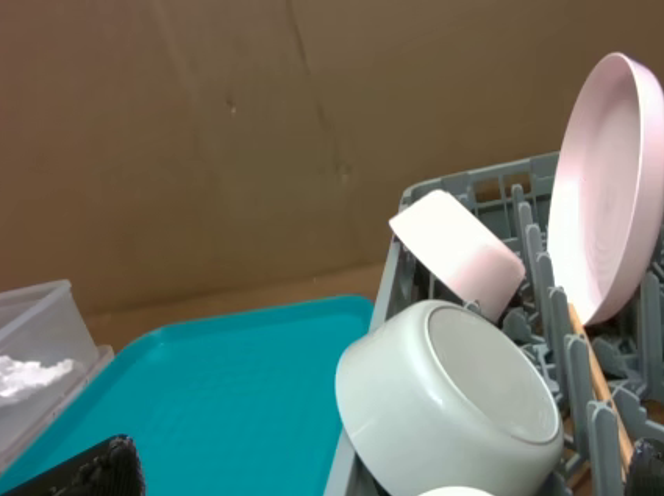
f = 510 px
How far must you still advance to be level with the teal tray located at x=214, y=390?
0.319m
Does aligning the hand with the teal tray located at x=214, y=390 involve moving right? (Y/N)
N
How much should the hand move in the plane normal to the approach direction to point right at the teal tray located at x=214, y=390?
left: 0.160m / down: 0.224m
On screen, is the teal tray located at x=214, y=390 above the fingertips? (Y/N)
Y
